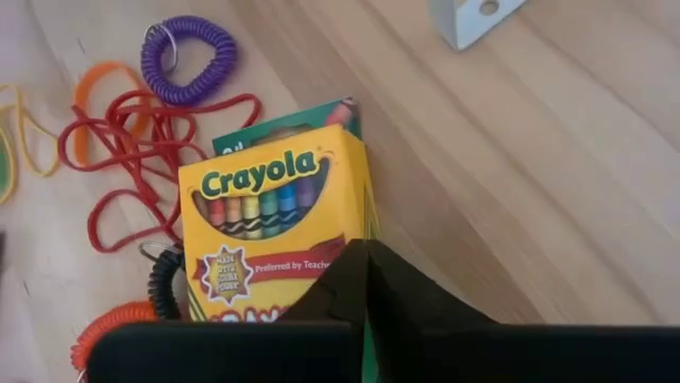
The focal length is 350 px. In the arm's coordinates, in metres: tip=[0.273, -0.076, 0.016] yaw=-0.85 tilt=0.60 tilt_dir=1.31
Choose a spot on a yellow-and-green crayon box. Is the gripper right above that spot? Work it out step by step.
Yellow-and-green crayon box: pixel (277, 198)
Where the gripper would land: (389, 250)
Gap right in the image ≈ -0.032 m
Gap up in the image ≈ 0.019 m
Image right, in the arm's axes = (cos(yaw), sin(yaw)) = (cos(-0.85), sin(-0.85)) = (0.660, -0.751)
Image up, in the arm's axes = (-sin(yaw), cos(yaw)) = (0.751, 0.660)
Move = gap right · image right + gap up · image up = -0.032 · (0.660, -0.751) + 0.019 · (0.751, 0.660) = (-0.007, 0.037) m
Target = tip + move = (0.273, -0.076) + (-0.007, 0.037) = (0.266, -0.039) m
Distance to move = √((-0.007)² + 0.037²) = 0.038 m
Lined up (within 0.02 m)? 0.038 ≥ 0.02, so no
